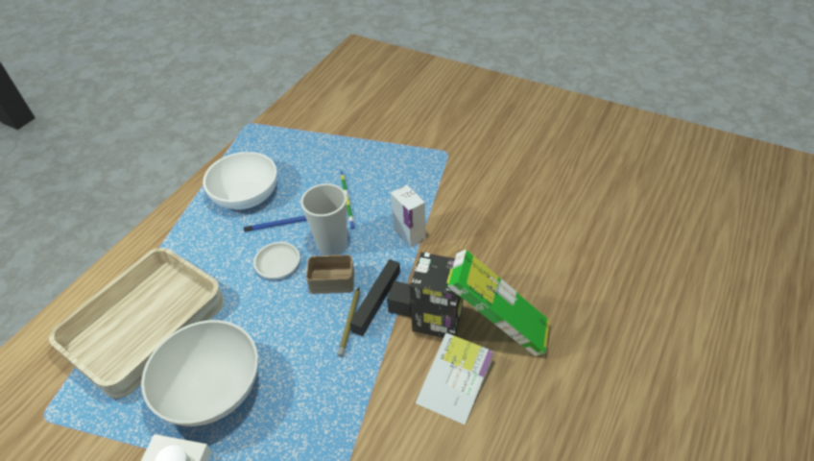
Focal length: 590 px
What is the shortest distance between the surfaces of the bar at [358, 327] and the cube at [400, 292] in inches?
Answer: 0.4 inches.
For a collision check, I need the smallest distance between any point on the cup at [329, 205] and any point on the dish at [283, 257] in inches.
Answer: 1.2 inches.
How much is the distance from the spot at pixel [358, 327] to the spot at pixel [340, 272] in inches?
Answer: 4.7 inches.
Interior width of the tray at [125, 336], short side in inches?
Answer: 5.3 inches.
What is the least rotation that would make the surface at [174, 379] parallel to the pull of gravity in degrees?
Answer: 51°.
